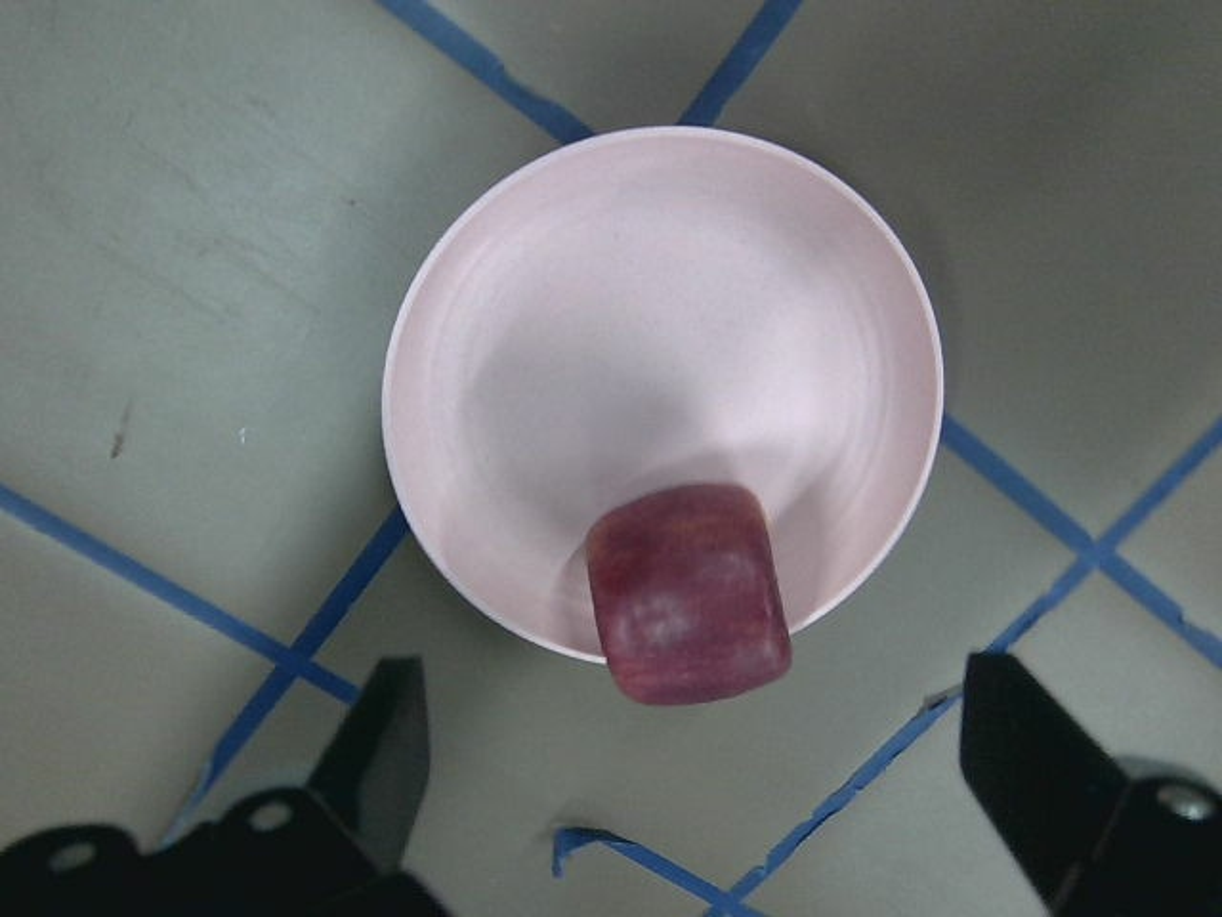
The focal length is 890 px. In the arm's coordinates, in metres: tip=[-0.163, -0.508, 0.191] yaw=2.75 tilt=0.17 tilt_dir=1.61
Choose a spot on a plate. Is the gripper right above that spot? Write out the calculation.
Plate: at (669, 306)
Spot straight below the gripper: (630, 383)
Gap right in the picture ≈ 0.015 m
Gap up in the picture ≈ 0.028 m
Picture right, in the arm's axes = (cos(yaw), sin(yaw)) = (cos(2.75), sin(2.75)) = (-0.924, 0.382)
Picture up, in the arm's axes = (-sin(yaw), cos(yaw)) = (-0.382, -0.924)
Move = gap right × picture right + gap up × picture up = 0.015 × (-0.924, 0.382) + 0.028 × (-0.382, -0.924) = (-0.025, -0.020) m
Target = tip + move = (-0.163, -0.508) + (-0.025, -0.020) = (-0.188, -0.528) m
Distance to move = √((-0.025)² + (-0.020)²) = 0.032 m
Lined up (within 0.02 m)? 0.032 ≥ 0.02, so no
